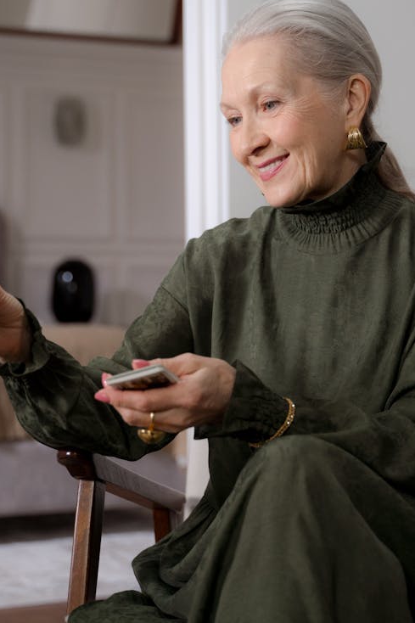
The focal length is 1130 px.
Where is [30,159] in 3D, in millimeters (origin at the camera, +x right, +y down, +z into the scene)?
(-1075, -923, 6863)

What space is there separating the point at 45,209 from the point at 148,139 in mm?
826

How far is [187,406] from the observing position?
1405 mm

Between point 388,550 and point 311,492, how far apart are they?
121mm

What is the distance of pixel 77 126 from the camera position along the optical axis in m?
6.96

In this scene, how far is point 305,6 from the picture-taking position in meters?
1.73

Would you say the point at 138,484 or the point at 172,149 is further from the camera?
the point at 172,149

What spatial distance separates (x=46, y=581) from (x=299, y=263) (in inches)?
89.7

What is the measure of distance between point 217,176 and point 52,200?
4639mm

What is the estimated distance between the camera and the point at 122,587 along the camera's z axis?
3.62 meters

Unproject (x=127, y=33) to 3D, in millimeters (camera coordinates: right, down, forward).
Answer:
(-501, -1747, 7112)

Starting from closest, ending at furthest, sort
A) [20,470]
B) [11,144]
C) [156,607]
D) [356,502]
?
[356,502] → [156,607] → [20,470] → [11,144]

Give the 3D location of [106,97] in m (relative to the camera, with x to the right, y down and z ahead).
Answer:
(-0.63, -1.34, 7.07)

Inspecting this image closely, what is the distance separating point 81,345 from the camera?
15.5 ft

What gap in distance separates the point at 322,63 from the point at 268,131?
0.44 ft

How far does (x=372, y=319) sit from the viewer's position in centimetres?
170

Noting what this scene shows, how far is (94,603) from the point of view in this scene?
1659 millimetres

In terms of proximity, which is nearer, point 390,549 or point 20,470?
point 390,549

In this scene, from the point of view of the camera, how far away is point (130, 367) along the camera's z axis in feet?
5.85

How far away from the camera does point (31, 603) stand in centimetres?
346

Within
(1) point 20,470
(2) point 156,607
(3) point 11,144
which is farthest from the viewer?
(3) point 11,144

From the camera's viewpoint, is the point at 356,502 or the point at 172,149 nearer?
the point at 356,502

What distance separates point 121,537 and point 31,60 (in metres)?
3.48
